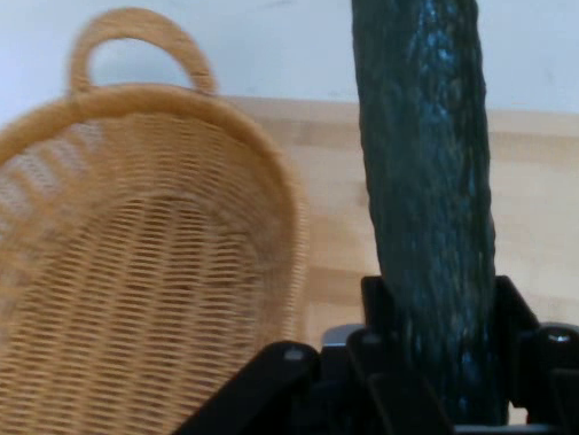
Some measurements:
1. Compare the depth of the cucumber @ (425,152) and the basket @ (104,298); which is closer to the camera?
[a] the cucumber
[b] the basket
a
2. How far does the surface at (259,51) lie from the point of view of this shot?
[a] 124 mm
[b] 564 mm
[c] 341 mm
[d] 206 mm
b
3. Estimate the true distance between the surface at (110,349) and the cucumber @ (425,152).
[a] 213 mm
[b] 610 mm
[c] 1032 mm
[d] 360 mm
d
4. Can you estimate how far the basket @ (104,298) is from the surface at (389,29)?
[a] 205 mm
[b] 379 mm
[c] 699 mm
b
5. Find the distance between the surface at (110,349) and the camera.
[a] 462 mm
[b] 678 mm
a
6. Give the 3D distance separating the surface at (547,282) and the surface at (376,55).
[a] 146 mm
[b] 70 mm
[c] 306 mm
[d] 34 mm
c
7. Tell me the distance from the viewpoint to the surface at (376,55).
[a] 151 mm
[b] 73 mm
a
